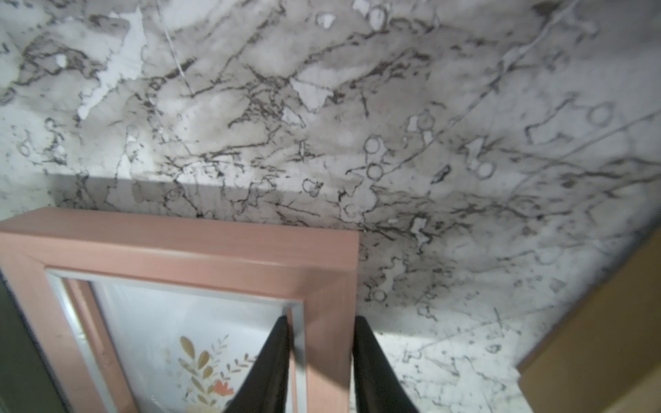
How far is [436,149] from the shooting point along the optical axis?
0.240ft

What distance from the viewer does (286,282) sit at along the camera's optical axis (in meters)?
0.074

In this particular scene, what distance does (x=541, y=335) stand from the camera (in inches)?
3.42

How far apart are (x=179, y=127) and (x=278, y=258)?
0.059 m

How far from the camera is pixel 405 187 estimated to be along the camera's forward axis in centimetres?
7.8

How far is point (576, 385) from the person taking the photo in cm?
7.4

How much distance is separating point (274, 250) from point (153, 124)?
0.065 metres

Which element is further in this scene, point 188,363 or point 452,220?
point 188,363

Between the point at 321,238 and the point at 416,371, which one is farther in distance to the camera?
the point at 416,371

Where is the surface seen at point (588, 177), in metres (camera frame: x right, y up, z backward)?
(0.079, 0.007, -0.068)

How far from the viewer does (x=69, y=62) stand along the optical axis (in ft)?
0.282

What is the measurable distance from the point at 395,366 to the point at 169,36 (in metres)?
0.148

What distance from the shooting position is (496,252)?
0.263ft

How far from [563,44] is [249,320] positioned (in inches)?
5.14

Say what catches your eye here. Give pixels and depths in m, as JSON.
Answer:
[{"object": "desk", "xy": [322, 107], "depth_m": 0.075}]

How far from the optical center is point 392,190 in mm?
80

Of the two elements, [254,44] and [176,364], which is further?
[176,364]

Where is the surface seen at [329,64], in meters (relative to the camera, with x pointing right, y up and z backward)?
(0.002, 0.039, -0.071)
